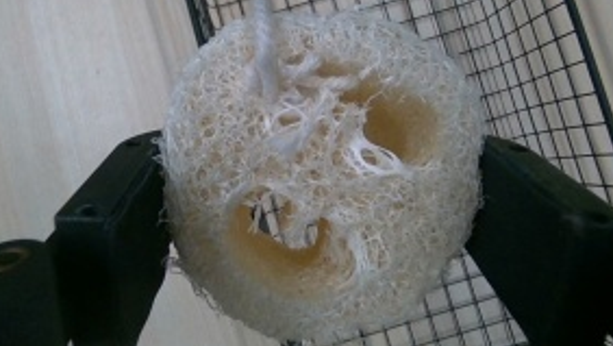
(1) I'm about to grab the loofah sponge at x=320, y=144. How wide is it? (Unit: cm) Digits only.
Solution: 5
